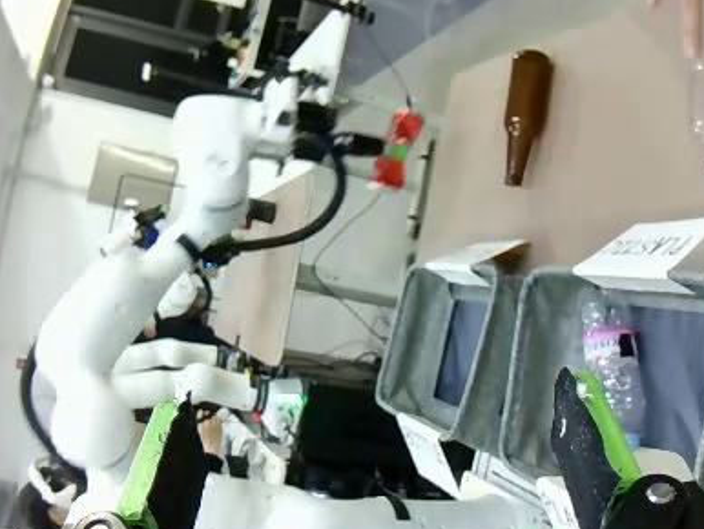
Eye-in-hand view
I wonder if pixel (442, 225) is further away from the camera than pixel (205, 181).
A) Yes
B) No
A
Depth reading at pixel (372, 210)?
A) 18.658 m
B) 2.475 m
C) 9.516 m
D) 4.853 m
B
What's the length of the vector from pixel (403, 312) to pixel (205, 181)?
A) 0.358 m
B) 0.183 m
A
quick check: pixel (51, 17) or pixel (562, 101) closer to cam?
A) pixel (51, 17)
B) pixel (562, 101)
B
